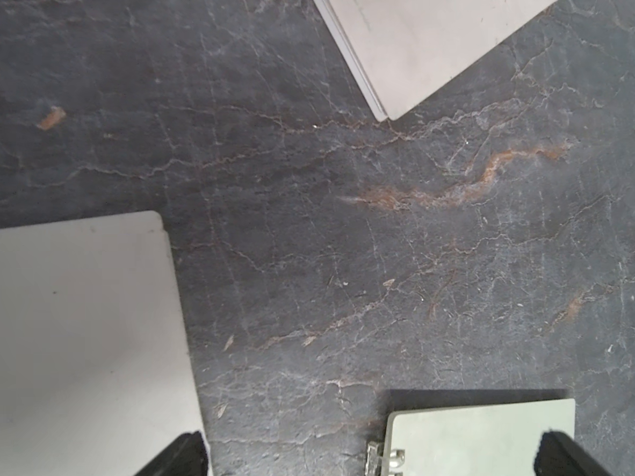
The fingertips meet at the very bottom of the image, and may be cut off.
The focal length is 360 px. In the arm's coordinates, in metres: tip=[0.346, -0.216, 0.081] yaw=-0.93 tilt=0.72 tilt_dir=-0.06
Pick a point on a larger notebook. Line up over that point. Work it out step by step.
Larger notebook: pixel (12, 359)
Spot straight below the gripper: (287, 390)
Offset right in the picture ≈ -0.087 m
Offset up in the picture ≈ 0.022 m
Picture right, in the arm's axes = (cos(yaw), sin(yaw)) = (cos(-0.93), sin(-0.93)) = (0.598, -0.802)
Picture up, in the arm's axes = (-sin(yaw), cos(yaw)) = (0.802, 0.598)
Move = offset right × picture right + offset up × picture up = -0.087 × (0.598, -0.802) + 0.022 × (0.802, 0.598) = (-0.034, 0.083) m
Target = tip + move = (0.346, -0.216) + (-0.034, 0.083) = (0.312, -0.133) m
Length of the move = √((-0.034)² + 0.083²) = 0.090 m
Already lined up (within 0.02 m)? 0.090 ≥ 0.02, so no
